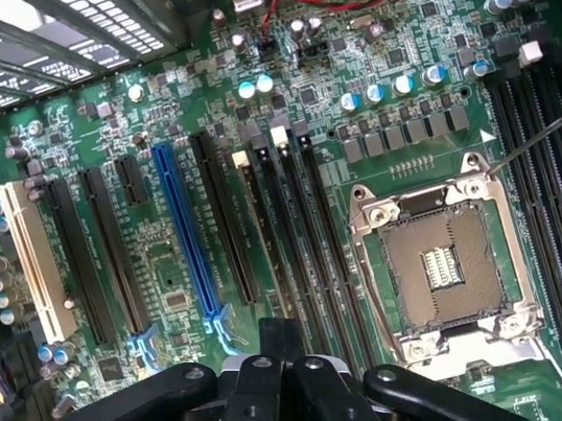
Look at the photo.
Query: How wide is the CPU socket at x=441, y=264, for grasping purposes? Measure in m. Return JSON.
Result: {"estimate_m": 0.078}
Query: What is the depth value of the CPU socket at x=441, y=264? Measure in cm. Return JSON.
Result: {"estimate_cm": 20.4}
